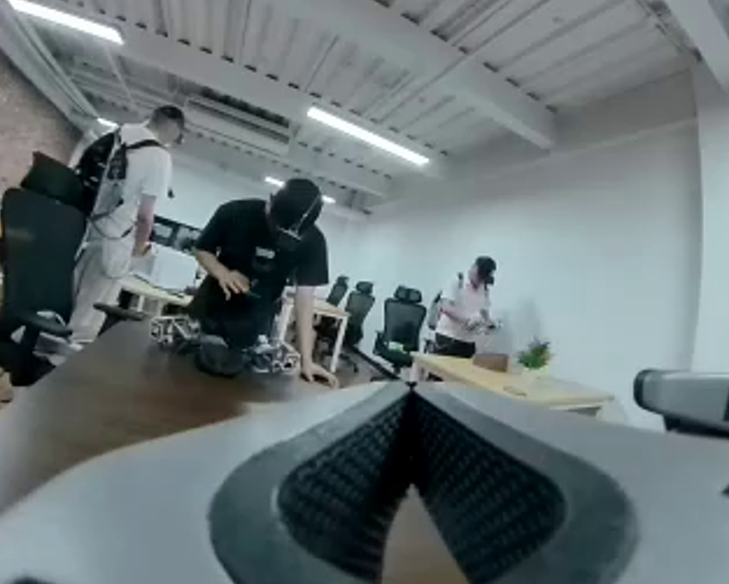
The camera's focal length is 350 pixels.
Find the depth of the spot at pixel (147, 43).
The depth of the spot at pixel (147, 43) is 8.9 feet.
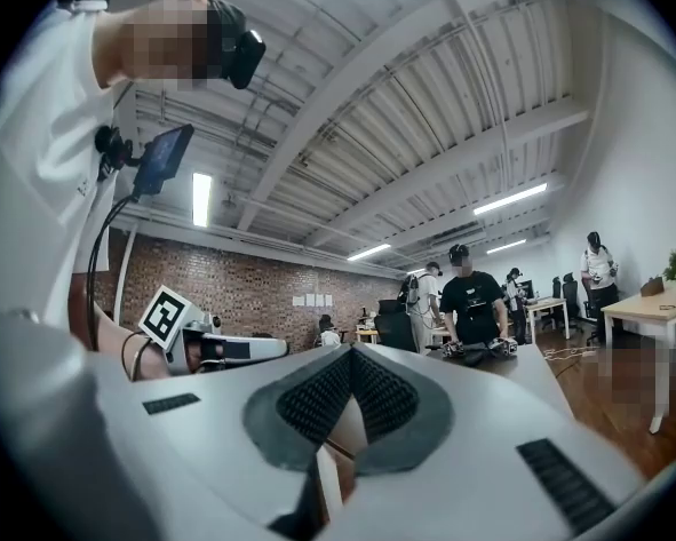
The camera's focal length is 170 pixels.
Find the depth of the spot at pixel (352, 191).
The depth of the spot at pixel (352, 191) is 8.5 feet.
